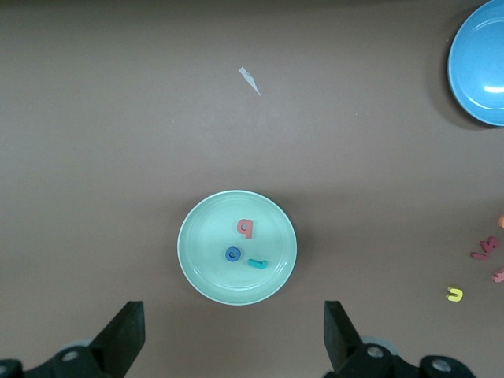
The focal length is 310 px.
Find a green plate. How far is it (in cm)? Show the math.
Pixel: (244, 281)
Edges: (178, 248), (296, 248)
Size in pixels = 296 - 178 = 118 px
Physical size ≈ 19.6 cm
Distance = focal length * physical size / size in pixels = 310 * 19.6 / 118 = 51.5 cm
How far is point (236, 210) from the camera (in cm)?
51.7
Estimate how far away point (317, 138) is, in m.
0.51
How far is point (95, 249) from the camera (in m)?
0.53
